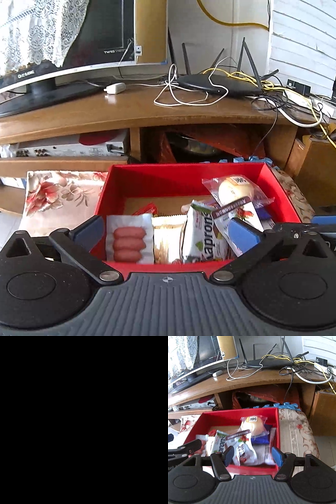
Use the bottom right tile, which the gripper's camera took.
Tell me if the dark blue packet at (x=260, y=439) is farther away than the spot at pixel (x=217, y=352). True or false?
false

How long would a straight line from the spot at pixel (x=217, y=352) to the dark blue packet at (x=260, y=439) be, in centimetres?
50.9 cm

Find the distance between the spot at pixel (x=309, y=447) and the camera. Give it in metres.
0.237 m

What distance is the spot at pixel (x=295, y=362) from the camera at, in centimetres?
37.5 cm

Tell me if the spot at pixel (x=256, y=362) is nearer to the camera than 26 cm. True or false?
false

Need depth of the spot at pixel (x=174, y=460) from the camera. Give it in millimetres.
75 mm

